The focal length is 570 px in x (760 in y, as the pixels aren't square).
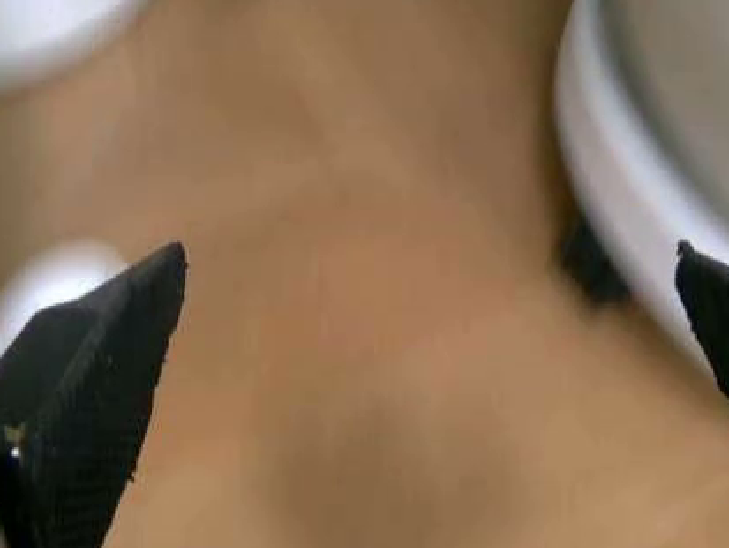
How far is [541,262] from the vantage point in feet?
1.406

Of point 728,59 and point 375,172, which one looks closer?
point 728,59

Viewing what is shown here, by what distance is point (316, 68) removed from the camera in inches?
20.51

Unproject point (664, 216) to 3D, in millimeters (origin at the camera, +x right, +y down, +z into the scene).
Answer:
(174, -25, 325)

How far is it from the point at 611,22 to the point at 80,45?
445 mm

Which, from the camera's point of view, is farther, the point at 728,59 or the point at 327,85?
the point at 327,85

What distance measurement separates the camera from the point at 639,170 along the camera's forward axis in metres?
0.337

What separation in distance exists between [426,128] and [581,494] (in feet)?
0.831

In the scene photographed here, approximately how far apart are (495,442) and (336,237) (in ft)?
0.534

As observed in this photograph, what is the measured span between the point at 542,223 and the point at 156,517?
317mm

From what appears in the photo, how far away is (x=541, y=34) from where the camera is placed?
54.6cm

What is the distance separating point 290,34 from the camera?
54.1 cm

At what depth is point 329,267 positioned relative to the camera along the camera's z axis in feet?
1.390

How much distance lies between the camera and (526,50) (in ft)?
1.762

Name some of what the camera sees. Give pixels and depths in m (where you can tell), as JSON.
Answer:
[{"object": "white disc", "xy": [48, 292]}, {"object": "floor", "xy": [375, 269], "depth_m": 0.424}]

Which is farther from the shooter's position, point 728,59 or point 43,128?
point 43,128

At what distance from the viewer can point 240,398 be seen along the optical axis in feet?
1.238

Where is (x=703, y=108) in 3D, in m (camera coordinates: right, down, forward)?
(0.183, -0.067, 0.300)
